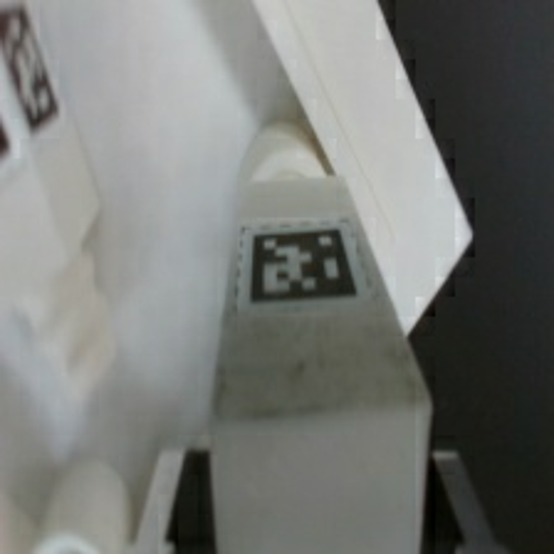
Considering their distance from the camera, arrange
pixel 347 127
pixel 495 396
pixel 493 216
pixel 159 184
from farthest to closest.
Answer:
pixel 495 396 > pixel 493 216 > pixel 159 184 > pixel 347 127

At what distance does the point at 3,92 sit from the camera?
0.106 metres

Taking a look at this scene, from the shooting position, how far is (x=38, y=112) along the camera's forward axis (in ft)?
0.385

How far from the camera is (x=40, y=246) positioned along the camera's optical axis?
0.114m

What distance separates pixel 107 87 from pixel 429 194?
0.112 m

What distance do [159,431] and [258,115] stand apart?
0.087 meters

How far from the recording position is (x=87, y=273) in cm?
13.2

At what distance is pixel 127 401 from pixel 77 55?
0.078 metres

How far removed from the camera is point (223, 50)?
138 millimetres

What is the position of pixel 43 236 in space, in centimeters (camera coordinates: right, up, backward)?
(-6.9, 0.6, -11.3)

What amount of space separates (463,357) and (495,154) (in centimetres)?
5.3

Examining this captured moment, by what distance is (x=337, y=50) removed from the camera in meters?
0.118

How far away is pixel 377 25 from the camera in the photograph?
0.118 m

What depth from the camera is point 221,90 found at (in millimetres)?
141

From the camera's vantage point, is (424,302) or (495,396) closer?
(424,302)

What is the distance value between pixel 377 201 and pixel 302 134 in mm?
29

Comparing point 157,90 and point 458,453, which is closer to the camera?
point 157,90

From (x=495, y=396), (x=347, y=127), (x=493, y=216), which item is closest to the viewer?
(x=347, y=127)

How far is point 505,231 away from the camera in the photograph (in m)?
0.170

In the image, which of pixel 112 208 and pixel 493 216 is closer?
pixel 112 208

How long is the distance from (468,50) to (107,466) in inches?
6.90

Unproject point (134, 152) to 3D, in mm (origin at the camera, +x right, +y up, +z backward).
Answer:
(-53, 25, -142)

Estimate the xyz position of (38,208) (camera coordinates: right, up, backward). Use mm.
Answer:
(-69, 10, -112)
